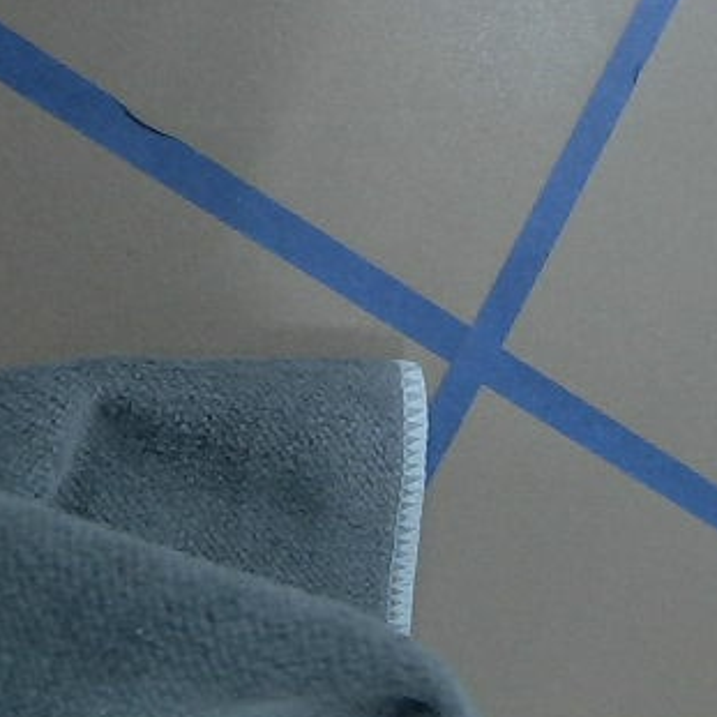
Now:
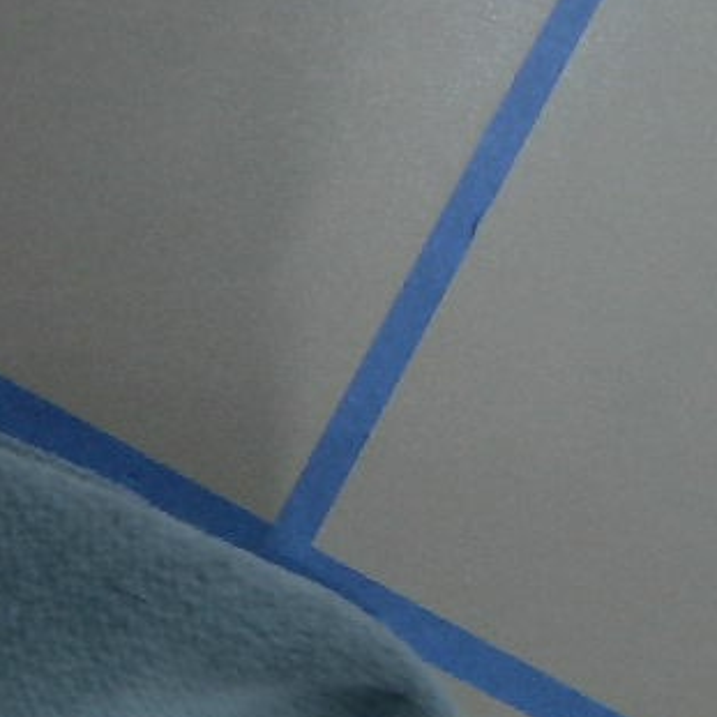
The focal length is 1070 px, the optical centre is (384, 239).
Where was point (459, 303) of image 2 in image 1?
[623, 141]
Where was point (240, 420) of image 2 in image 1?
[443, 235]
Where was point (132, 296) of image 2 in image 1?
[355, 123]
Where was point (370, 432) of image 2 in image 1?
[549, 251]
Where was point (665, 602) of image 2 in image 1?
out of view
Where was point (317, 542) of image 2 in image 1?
[506, 345]
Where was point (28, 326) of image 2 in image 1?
[272, 145]
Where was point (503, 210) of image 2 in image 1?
[660, 60]
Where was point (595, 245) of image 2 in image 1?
out of view
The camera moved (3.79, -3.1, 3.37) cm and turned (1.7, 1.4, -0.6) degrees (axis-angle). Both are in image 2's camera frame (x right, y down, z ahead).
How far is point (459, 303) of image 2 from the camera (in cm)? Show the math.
Match in image 1: (623, 141)
Lens distortion: small
Without the rotation = (623, 141) rotated by (-1.7, -1.4, 0.6) degrees = (596, 176)
Shift in x = 596 - 459 = 137 px
Pixels from centre = 596 - 384 = 212 px
Depth = (focal length * move right - pixels from centre * move ahead) / shift = (1070 * 3.79 - 212 * 3.37) / 137 = (4055.3 - 714.44) / 137 = 3340.86 / 137 = 24.4 cm
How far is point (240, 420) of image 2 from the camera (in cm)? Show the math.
Match in image 1: (443, 235)
Lens distortion: small
Without the rotation = (443, 235) rotated by (-1.7, -1.4, 0.6) degrees = (417, 267)
Shift in x = 417 - 240 = 177 px
Pixels from centre = 417 - 384 = 33 px
Depth = (focal length * move right - pixels from centre * move ahead) / shift = (1070 * 3.79 - 33 * 3.37) / 177 = (4055.3 - 111.21) / 177 = 3944.09 / 177 = 22.3 cm
